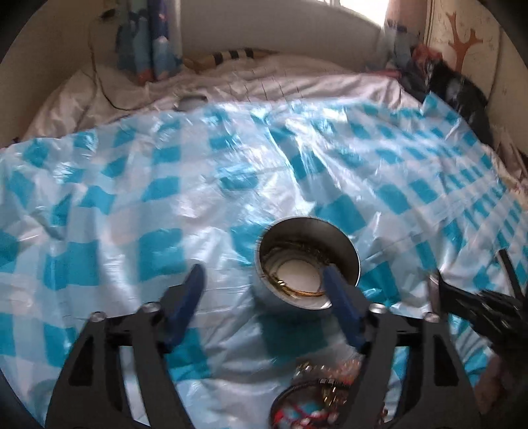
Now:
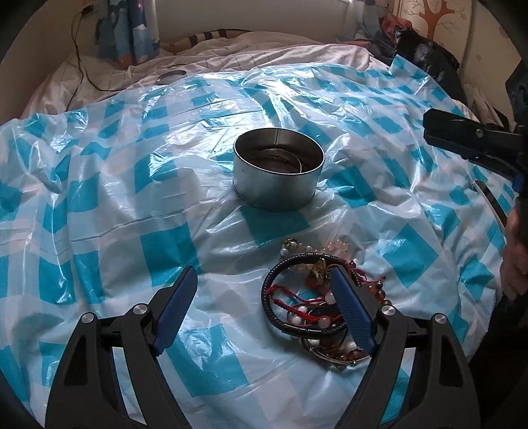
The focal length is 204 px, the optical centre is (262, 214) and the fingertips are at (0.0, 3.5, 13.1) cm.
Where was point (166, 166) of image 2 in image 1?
[173, 252]
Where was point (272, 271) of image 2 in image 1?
[283, 395]
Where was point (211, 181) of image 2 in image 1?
[225, 280]
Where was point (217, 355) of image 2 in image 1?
out of view
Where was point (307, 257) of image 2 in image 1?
[319, 383]
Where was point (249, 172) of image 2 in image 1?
[268, 287]
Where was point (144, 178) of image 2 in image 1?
[148, 265]
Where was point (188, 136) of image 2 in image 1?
[201, 204]
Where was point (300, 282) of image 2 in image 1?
[308, 396]
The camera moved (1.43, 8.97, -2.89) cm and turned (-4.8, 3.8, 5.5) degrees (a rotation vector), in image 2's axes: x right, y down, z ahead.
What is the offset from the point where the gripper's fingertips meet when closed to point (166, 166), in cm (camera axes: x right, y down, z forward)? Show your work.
Same point in image 1: (173, 252)
Lens distortion: too large to triangulate
Depth ≈ 22.0 cm
Right of the camera ≈ -11.5 cm
Down from the camera ≈ -5.8 cm
From the fingertips = (right, down, depth) − fingertips = (-11.5, -5.8, 22.0) − (0.0, 3.5, 13.1) = (-11.5, -9.3, 8.9) cm
Between the fingers? no
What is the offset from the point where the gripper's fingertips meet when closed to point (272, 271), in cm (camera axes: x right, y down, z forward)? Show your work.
Same point in image 1: (283, 395)
Lens distortion: too large to triangulate
Depth ≈ 15.9 cm
Right of the camera = (x − centre x) × depth ÷ focal length = (272 − 262) × 15.9 ÷ 204 = 0.8 cm
Down from the camera = (y − centre y) × depth ÷ focal length = (271 − 214) × 15.9 ÷ 204 = 4.4 cm
From the fingertips = (right, down, depth) − fingertips = (0.8, 4.4, 15.9) − (0.0, 3.5, 13.1) = (0.8, 0.9, 2.8) cm
Between the fingers? no
